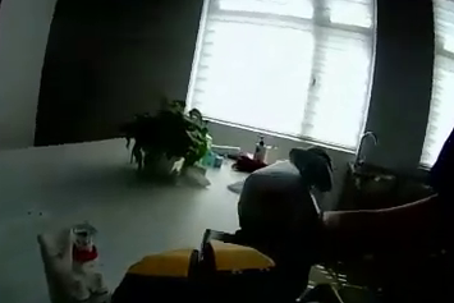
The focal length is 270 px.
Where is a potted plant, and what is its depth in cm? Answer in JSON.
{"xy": [170, 138], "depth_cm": 112.3}
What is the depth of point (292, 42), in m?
2.352
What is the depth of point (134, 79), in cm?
299.5
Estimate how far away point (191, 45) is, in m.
2.700
